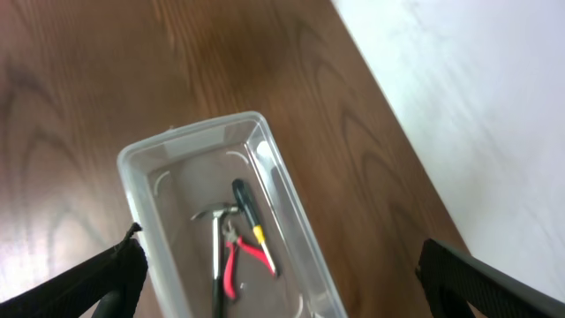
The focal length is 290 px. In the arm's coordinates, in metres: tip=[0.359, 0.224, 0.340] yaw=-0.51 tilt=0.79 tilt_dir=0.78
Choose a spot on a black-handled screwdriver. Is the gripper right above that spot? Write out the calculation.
Black-handled screwdriver: pixel (242, 191)
Going straight down, the gripper lands at: (215, 255)
Gap right in the image ≈ 0.033 m
Gap up in the image ≈ 0.094 m
Image right, in the arm's axes = (cos(yaw), sin(yaw)) = (cos(-0.51), sin(-0.51)) = (0.873, -0.488)
Image up, in the arm's axes = (-sin(yaw), cos(yaw)) = (0.488, 0.873)
Move = gap right × image right + gap up × image up = 0.033 × (0.873, -0.488) + 0.094 × (0.488, 0.873) = (0.075, 0.066) m
New position = tip + move = (0.359, 0.224) + (0.075, 0.066) = (0.434, 0.290) m
Distance to move = √(0.075² + 0.066²) = 0.100 m
Lined up (within 0.02 m)? 0.100 ≥ 0.02, so no
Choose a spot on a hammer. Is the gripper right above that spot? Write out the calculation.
Hammer: pixel (222, 208)
Going straight down, the gripper lands at: (215, 255)
Gap right in the image ≈ 0.006 m
Gap up in the image ≈ 0.067 m
Image right, in the arm's axes = (cos(yaw), sin(yaw)) = (cos(-0.51), sin(-0.51)) = (0.873, -0.488)
Image up, in the arm's axes = (-sin(yaw), cos(yaw)) = (0.488, 0.873)
Move = gap right × image right + gap up × image up = 0.006 × (0.873, -0.488) + 0.067 × (0.488, 0.873) = (0.038, 0.056) m
New position = tip + move = (0.359, 0.224) + (0.038, 0.056) = (0.397, 0.280) m
Distance to move = √(0.038² + 0.056²) = 0.068 m
Lined up (within 0.02 m)? 0.068 ≥ 0.02, so no
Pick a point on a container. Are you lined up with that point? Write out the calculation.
Container: pixel (181, 167)
Going straight down, the gripper lands at: (215, 255)
Gap right in the image ≈ -0.060 m
Gap up in the image ≈ 0.127 m
Image right, in the arm's axes = (cos(yaw), sin(yaw)) = (cos(-0.51), sin(-0.51)) = (0.873, -0.488)
Image up, in the arm's axes = (-sin(yaw), cos(yaw)) = (0.488, 0.873)
Move = gap right × image right + gap up × image up = -0.060 × (0.873, -0.488) + 0.127 × (0.488, 0.873) = (0.010, 0.140) m
New position = tip + move = (0.359, 0.224) + (0.010, 0.140) = (0.369, 0.364) m
Distance to move = √(0.010² + 0.140²) = 0.140 m
Lined up (within 0.02 m)? 0.140 ≥ 0.02, so no
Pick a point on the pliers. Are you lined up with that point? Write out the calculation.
Pliers: pixel (234, 239)
Going straight down, the gripper lands at: (215, 255)
Gap right in the image ≈ 0.026 m
Gap up in the image ≈ 0.023 m
Image right, in the arm's axes = (cos(yaw), sin(yaw)) = (cos(-0.51), sin(-0.51)) = (0.873, -0.488)
Image up, in the arm's axes = (-sin(yaw), cos(yaw)) = (0.488, 0.873)
Move = gap right × image right + gap up × image up = 0.026 × (0.873, -0.488) + 0.023 × (0.488, 0.873) = (0.034, 0.007) m
New position = tip + move = (0.359, 0.224) + (0.034, 0.007) = (0.393, 0.231) m
Distance to move = √(0.034² + 0.007²) = 0.035 m
Lined up (within 0.02 m)? 0.035 ≥ 0.02, so no
